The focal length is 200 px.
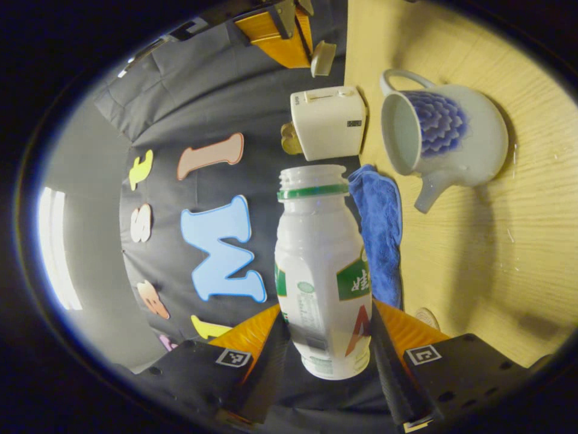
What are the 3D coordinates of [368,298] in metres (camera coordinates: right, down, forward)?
(0.044, 0.054, 0.094)

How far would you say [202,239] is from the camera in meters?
0.632

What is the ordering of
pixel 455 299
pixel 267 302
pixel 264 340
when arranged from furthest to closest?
pixel 267 302
pixel 455 299
pixel 264 340

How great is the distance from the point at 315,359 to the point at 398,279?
0.280 metres

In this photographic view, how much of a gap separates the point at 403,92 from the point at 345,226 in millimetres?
90

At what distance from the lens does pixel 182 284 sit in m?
0.656

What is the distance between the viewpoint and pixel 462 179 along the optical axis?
7.8 cm

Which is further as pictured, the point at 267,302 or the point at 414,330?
the point at 267,302

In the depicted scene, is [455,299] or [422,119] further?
[455,299]

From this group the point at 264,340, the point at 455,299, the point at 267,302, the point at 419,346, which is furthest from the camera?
the point at 267,302

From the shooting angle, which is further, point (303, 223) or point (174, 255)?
point (174, 255)

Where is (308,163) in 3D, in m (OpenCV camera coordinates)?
(0.054, -0.183, 0.555)

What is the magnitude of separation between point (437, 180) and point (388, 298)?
33.0cm

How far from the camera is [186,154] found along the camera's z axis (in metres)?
0.667

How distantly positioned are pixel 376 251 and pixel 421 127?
0.335 metres

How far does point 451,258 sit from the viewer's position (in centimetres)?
14.4

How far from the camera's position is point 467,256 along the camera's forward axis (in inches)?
4.57

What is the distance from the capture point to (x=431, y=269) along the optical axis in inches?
7.40

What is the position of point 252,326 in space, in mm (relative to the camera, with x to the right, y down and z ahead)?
(-25, 73, 97)

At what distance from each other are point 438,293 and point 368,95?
0.410m

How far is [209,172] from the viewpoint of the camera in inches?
24.95

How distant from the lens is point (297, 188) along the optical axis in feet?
0.302

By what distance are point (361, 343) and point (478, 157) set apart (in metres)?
0.147
